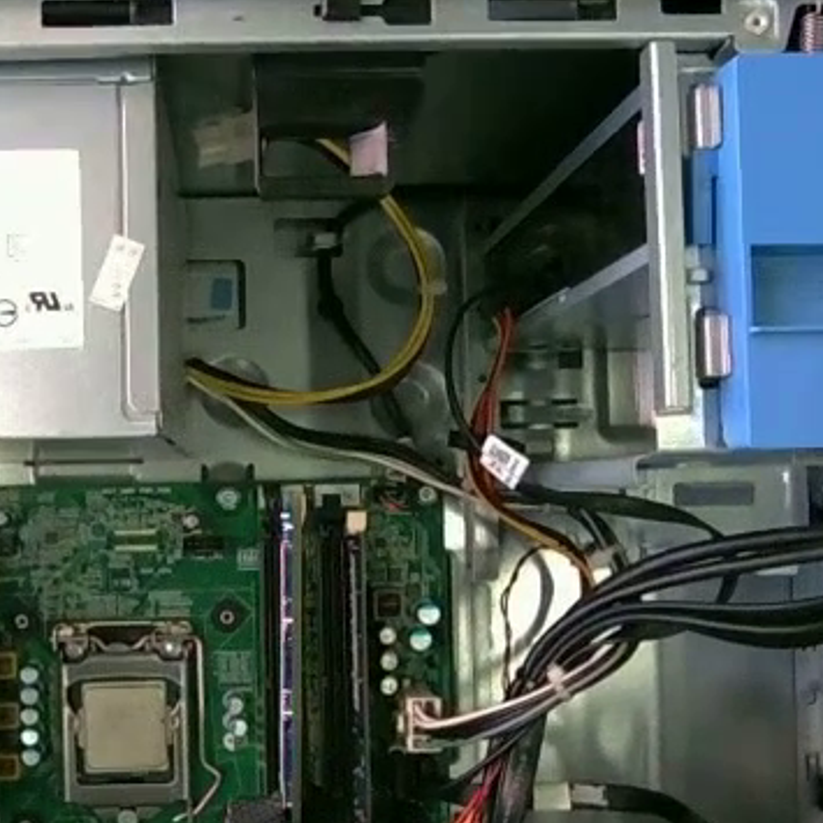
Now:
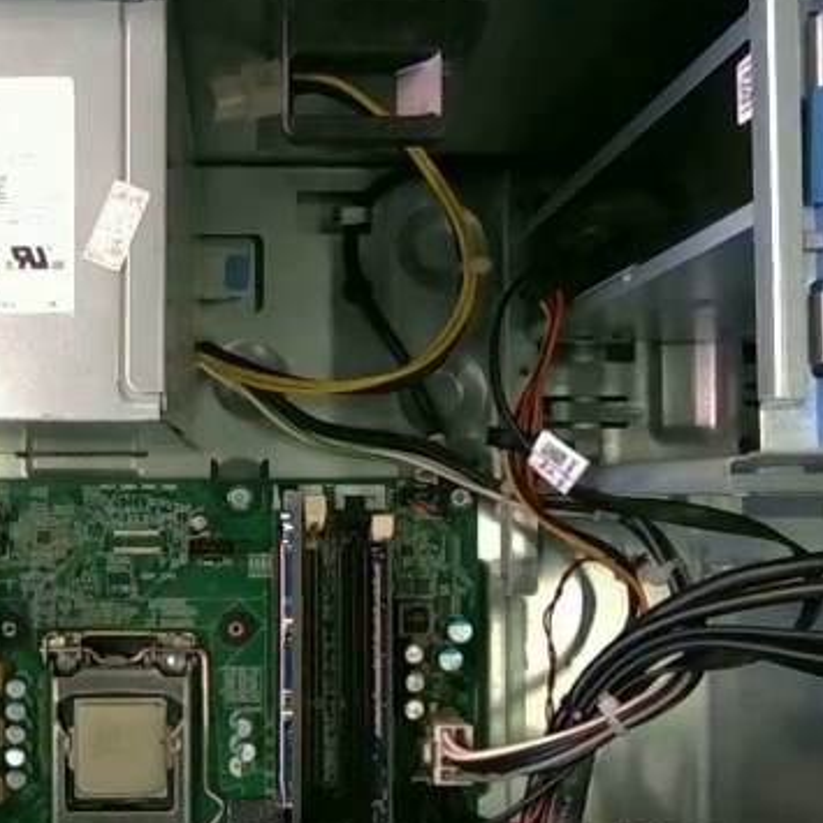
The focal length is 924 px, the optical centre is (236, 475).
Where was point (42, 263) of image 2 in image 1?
[56, 305]
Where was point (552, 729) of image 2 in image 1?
[508, 697]
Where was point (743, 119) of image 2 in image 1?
[641, 172]
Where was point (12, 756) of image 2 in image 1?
[27, 736]
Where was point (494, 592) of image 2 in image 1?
[460, 578]
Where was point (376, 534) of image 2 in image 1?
[351, 528]
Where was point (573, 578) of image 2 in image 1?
[530, 564]
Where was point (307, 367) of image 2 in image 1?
[286, 379]
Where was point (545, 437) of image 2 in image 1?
[491, 439]
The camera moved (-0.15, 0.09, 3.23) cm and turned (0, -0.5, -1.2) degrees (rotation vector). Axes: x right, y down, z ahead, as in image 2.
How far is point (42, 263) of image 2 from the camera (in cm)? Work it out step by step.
Same point in image 1: (56, 305)
Lens distortion: small
With the camera's turn undone = (56, 305) rotated by (0, 0.5, 1.2) degrees = (68, 302)
Shift in y = 302 - 263 = 39 px
Pixels from centre = 302 - 475 = -173 px
Depth = (focal length * move down - pixels from centre * move ahead) / shift = (924 * 0.09 - (-173) * 3.23) / 39 = (83.16 - (-558.79)) / 39 = 641.95 / 39 = 16.5 cm
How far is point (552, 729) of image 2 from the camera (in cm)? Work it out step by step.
Same point in image 1: (508, 697)
Lens distortion: small
With the camera's turn undone = (508, 697) rotated by (0, 0.5, 1.2) degrees = (512, 703)
Shift in x = 512 - 552 = -40 px
Pixels from centre = 512 - 236 = 276 px
Depth = (focal length * move right - pixels from centre * move ahead) / shift = (924 * (-0.15) - 276 * 3.23) / (-40) = (-138.6 - 891.48) / (-40) = -1030.08 / (-40) = 25.8 cm
